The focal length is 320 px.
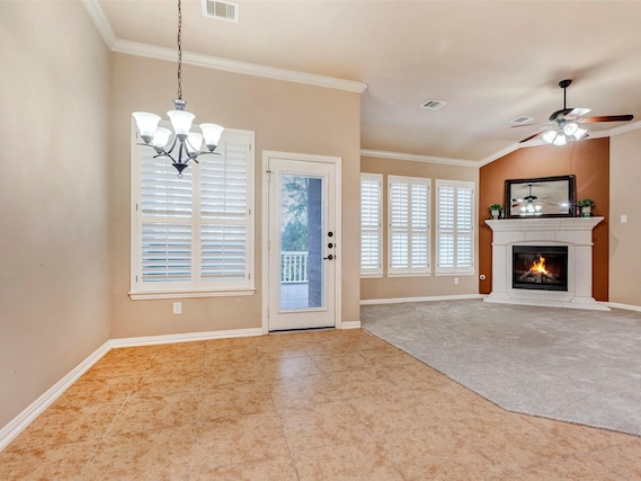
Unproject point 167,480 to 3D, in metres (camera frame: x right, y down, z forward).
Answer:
(-0.73, 1.15, 1.54)

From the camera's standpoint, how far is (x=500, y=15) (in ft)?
9.49

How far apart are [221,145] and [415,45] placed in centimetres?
239

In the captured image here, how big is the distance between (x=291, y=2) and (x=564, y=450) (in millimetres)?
3772

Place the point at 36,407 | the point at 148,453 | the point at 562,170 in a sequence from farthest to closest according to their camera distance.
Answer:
the point at 562,170 > the point at 36,407 > the point at 148,453

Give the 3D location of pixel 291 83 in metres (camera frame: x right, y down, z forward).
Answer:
(-0.36, -1.95, 4.00)

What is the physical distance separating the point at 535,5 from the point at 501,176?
13.9 feet

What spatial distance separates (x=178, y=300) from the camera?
12.0 ft

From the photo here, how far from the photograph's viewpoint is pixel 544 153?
6.15 m

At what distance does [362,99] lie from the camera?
4625mm

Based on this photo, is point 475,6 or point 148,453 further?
point 475,6

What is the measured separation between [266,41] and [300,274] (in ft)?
8.64

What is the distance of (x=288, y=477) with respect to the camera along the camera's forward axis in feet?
5.16

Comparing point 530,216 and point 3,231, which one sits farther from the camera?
point 530,216

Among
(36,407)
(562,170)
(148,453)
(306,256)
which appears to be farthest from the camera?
(562,170)

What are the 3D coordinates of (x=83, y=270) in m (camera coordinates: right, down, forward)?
(-2.07, 0.27, 2.85)

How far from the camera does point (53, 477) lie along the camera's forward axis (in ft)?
5.21

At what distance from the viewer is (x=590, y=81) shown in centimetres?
403

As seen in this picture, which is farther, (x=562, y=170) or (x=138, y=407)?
(x=562, y=170)

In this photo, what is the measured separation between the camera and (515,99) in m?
4.57

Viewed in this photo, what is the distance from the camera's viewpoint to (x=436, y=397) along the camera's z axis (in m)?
2.39

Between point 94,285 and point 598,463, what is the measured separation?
3.91 meters

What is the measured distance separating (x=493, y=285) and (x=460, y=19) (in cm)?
501
